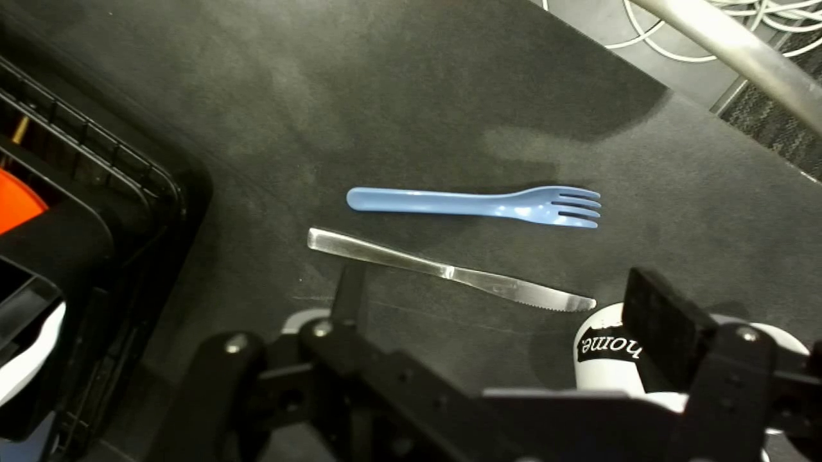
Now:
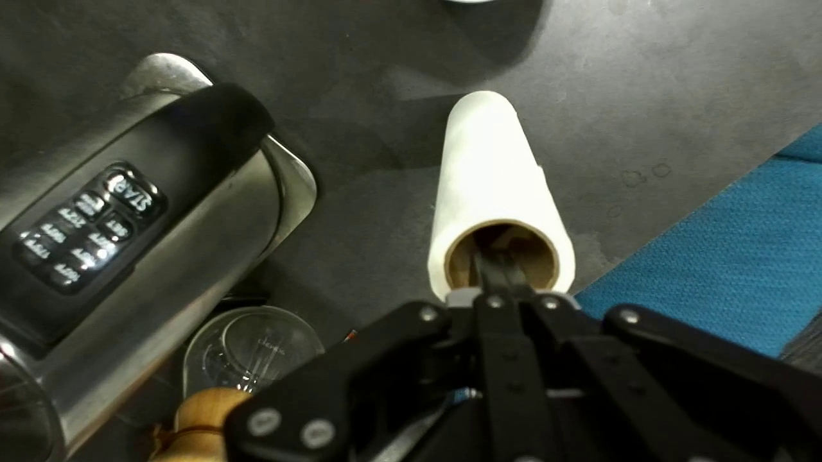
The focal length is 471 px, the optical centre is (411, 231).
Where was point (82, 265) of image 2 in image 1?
out of view
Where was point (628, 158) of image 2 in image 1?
out of view
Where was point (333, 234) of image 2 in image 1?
out of view
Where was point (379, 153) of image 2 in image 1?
out of view
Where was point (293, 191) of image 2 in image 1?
out of view
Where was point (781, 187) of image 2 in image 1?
out of view
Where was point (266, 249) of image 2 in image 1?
out of view
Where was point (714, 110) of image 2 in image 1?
out of view
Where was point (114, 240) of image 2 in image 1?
out of view
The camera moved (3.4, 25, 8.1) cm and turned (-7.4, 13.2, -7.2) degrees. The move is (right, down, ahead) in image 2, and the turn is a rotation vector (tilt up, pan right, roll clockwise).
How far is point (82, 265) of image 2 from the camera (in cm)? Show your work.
In image 1: out of view, so can't triangulate
Depth ≈ 17.0 cm
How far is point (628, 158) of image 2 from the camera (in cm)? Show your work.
In image 1: out of view, so can't triangulate
Depth ≈ 35.3 cm
